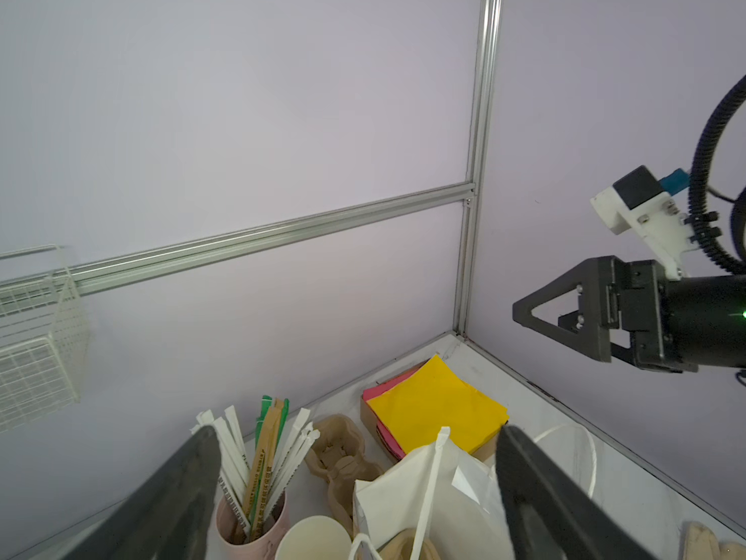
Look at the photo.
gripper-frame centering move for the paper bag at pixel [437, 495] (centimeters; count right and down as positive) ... [+9, +32]
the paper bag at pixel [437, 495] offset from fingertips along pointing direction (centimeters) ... 17
